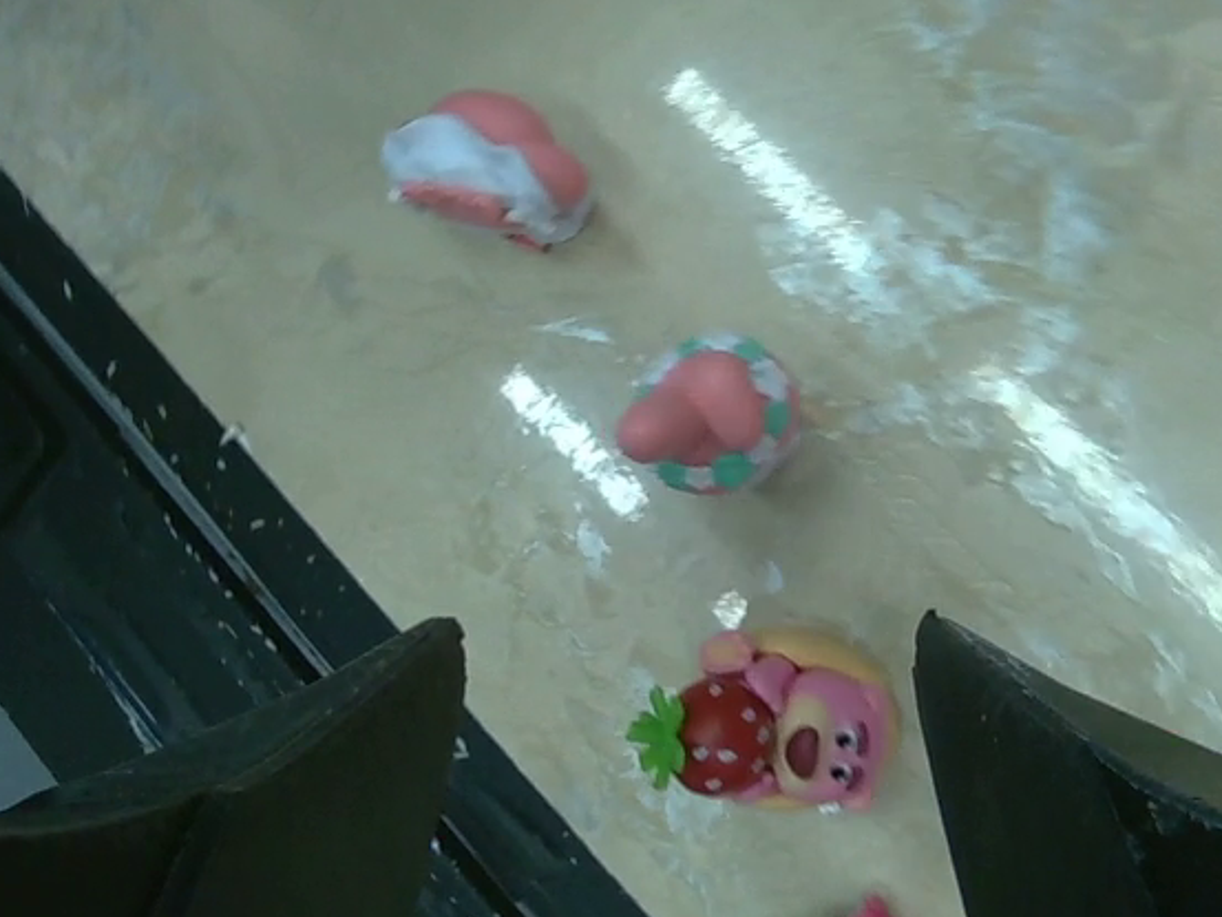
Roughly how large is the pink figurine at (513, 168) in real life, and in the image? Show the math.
True span: about 5.4 cm
Opposite edges: (398, 128), (592, 196)
Apparent span = sqrt((592 - 398)^2 + (196 - 128)^2) = 206 px
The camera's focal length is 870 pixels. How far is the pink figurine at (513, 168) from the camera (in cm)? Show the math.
Distance from the camera = focal length * true span / apparent span = 870 * 5.4 / 206 = 22.8 cm
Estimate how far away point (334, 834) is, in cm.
9.5
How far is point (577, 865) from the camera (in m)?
0.29
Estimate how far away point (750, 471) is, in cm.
22.2
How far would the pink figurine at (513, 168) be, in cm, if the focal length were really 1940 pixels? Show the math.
Distance from the camera = focal length * true span / apparent span = 1940 * 5.4 / 206 = 50.9 cm
